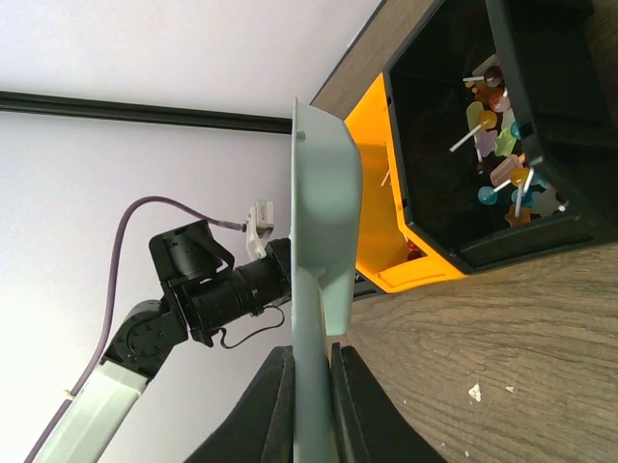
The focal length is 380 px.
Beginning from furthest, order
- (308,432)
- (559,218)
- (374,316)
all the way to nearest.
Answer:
(374,316) > (559,218) > (308,432)

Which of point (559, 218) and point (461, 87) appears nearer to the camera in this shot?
point (559, 218)

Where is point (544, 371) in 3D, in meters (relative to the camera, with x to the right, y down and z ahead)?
(0.166, 0.098, 0.261)

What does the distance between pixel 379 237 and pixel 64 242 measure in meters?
0.647

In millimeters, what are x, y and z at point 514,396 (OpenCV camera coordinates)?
(158, 127, 285)

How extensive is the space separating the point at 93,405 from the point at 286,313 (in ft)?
1.634

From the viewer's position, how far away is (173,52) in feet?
2.026

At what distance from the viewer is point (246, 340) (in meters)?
0.813

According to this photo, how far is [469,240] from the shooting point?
0.902ft

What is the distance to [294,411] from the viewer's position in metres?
0.073

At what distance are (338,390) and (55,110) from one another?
0.883m

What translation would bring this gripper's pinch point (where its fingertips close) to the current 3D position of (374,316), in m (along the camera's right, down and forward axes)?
(0.088, 0.079, 0.405)

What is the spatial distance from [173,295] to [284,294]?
130 millimetres

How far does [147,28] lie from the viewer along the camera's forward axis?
557mm

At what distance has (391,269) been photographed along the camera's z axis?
352 mm

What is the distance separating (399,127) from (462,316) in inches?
7.07

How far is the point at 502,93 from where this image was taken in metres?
0.286

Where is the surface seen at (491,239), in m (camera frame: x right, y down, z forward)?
(0.120, 0.005, 0.244)

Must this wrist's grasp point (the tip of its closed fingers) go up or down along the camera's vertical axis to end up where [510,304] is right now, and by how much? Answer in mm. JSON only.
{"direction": "down", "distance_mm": 22}

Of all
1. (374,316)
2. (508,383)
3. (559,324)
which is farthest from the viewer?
(374,316)

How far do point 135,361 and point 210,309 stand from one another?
0.090 m

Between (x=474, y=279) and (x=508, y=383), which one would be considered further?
(x=474, y=279)

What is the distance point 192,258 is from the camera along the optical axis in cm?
40.4

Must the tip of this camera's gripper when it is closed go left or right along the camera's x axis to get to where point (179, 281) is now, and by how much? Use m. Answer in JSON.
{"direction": "left", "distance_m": 0.139}

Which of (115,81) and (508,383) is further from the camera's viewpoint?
(115,81)

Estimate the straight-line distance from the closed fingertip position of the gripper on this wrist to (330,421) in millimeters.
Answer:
22

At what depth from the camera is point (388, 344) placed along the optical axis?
46.4cm
